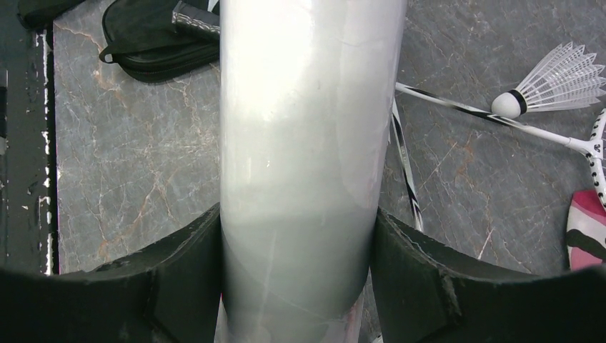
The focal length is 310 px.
<question>To shift a zoomed-in viewing window from the white shuttlecock over to the long white tube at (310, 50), would the window move right or left?</question>
<answer>left</answer>
<question>To avoid crossing, the arm entering from the image's right edge should take which object, the white shuttlecock or the long white tube?</question>
<answer>the white shuttlecock</answer>
<question>In 'the long white tube is ___ the camera than the white shuttlecock', which phrase, farther from or closer to, would make the sentence right?</question>
<answer>closer to</answer>
